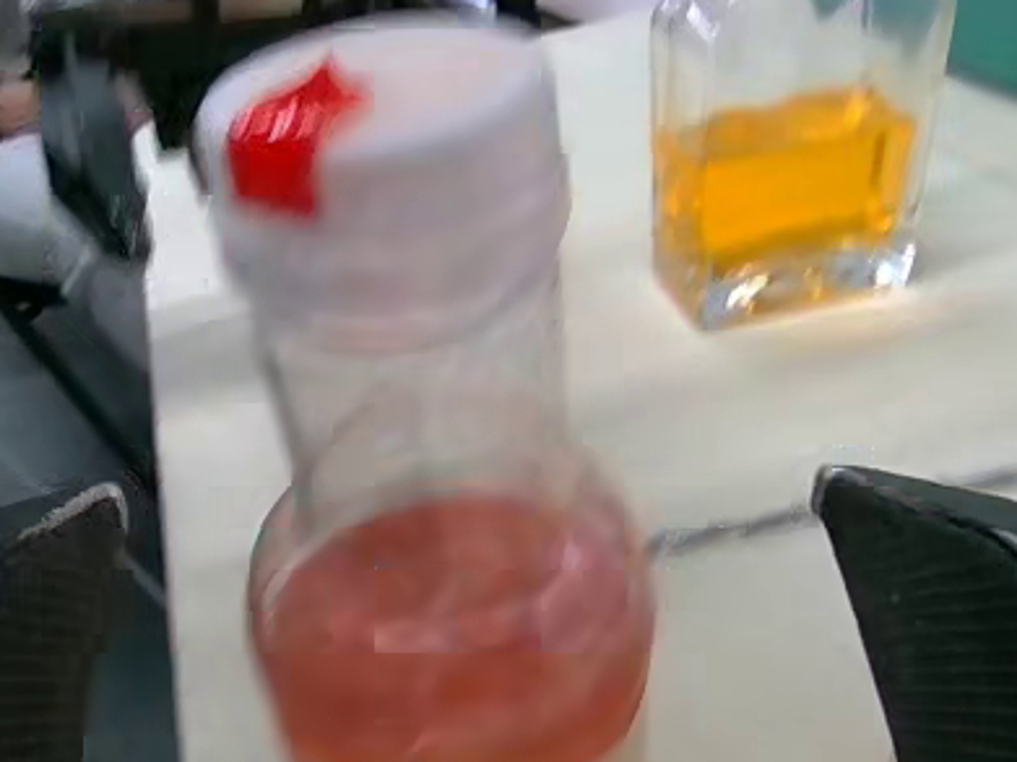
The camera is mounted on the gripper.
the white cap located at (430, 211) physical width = 0.034 meters.
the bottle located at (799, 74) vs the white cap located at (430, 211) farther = The bottle.
